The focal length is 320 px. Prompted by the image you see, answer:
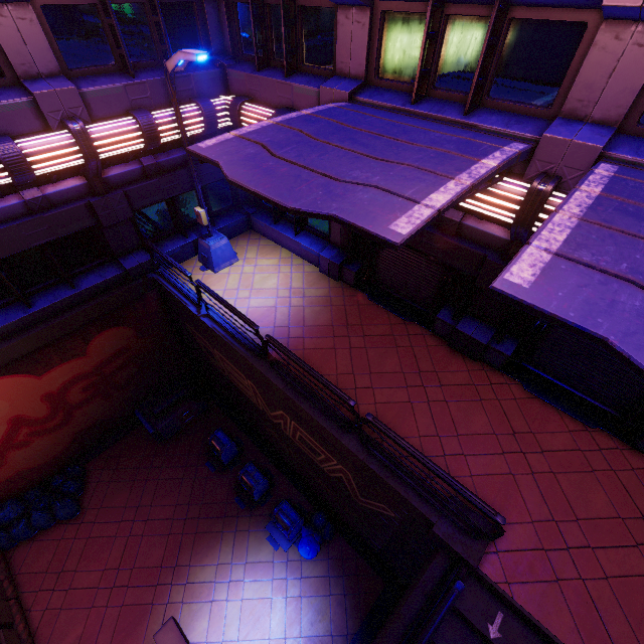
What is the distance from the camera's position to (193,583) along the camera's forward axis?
9.95m

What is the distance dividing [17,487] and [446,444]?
47.0 ft

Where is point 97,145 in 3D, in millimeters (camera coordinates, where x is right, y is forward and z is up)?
(-5492, 7863, 4313)

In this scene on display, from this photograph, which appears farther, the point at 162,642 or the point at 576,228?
the point at 162,642

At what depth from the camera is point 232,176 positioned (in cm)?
451

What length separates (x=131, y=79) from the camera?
8211mm

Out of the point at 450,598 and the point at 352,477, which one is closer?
the point at 450,598

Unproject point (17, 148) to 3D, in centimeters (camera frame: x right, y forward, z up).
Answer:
(-648, 686, 370)

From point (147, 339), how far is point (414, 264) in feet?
32.7

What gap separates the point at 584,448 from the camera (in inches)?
285

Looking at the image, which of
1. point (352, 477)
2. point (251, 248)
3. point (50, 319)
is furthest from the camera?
point (251, 248)

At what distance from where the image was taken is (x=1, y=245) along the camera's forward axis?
7.89 meters

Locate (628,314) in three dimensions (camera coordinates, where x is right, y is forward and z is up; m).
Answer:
(2.49, 2.62, 0.06)

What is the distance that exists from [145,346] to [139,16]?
9826mm

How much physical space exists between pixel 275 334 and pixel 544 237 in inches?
287

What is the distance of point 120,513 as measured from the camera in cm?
1122

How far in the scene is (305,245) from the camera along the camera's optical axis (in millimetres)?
11523

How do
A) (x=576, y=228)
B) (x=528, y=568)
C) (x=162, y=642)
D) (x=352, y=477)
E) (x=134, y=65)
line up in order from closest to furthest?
(x=576, y=228) → (x=162, y=642) → (x=528, y=568) → (x=352, y=477) → (x=134, y=65)

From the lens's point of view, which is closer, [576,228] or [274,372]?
[576,228]

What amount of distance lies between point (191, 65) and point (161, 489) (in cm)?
1388

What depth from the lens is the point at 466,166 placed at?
4.56m

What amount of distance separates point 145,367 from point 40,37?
9.88 meters

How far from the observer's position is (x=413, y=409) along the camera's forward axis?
7.87m
